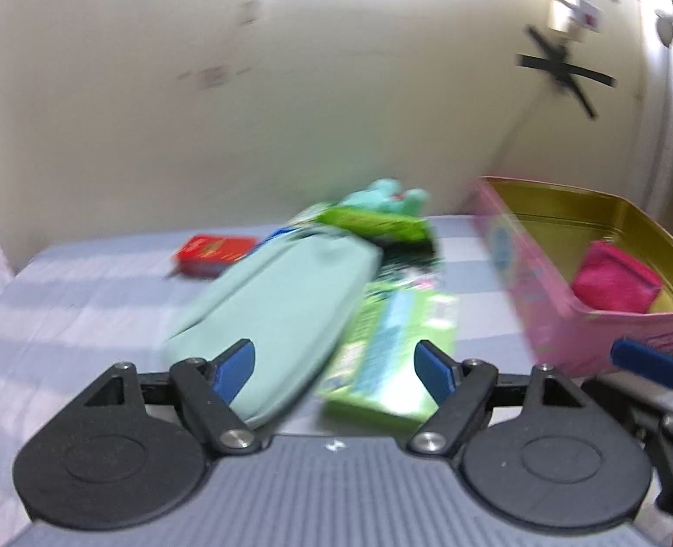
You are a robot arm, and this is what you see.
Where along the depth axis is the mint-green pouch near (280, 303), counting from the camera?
259 millimeters or so.
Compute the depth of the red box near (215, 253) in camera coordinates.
It's roughly 331 millimeters from the lens.
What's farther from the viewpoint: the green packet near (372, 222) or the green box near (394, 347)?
The green packet sits farther back.
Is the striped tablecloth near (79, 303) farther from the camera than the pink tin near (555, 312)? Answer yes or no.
Yes.
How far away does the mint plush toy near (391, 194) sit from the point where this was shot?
Looks like 386 millimeters.
